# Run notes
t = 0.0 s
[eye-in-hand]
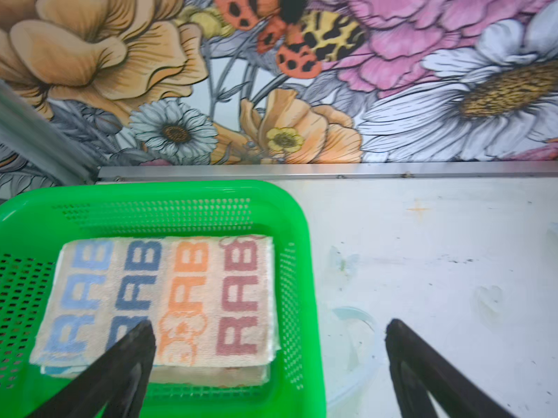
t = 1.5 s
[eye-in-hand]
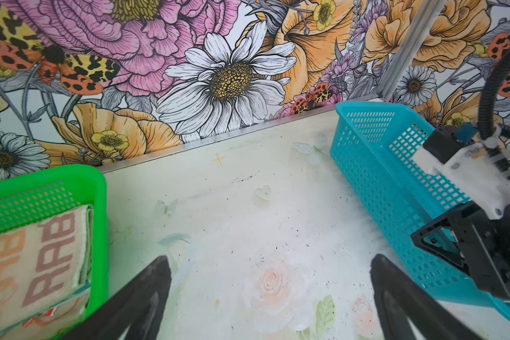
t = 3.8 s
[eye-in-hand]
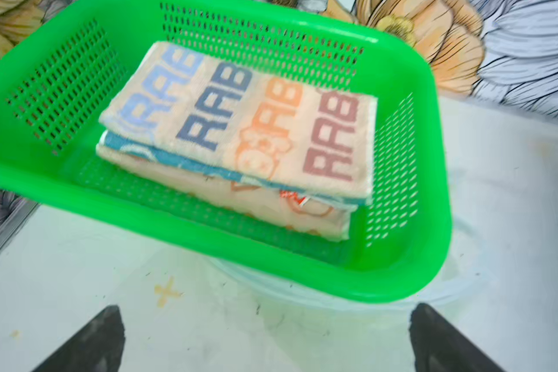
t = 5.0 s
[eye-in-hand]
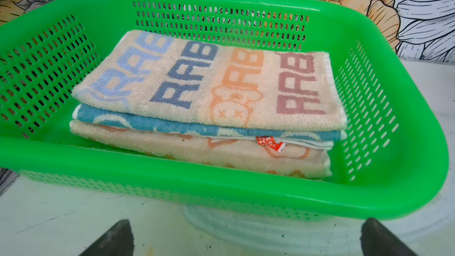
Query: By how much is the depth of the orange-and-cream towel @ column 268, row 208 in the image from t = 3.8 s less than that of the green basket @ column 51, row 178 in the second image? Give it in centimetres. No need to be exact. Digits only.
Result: 5
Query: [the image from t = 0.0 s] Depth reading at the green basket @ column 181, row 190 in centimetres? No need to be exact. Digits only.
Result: 28
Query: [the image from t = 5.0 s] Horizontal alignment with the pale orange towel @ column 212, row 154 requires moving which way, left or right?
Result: left
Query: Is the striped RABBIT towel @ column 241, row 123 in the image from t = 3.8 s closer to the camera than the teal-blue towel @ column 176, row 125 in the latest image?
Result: No
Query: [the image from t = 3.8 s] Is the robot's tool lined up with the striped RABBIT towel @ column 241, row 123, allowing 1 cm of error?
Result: No
